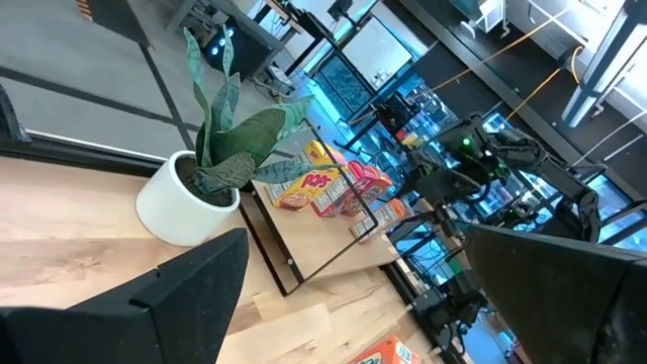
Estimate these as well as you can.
<question>I want to know how far the spot at (162,228) is from the camera. Give it in mm. Digits only.</question>
<answer>374</answer>
<question>what is distance of the spot at (289,236) to the camera
Give it in mm. Digits only.</question>
<answer>509</answer>
<question>How far away does the spot at (161,180) sit from the point where this was shot, in mm? Digits only.</question>
<answer>368</answer>
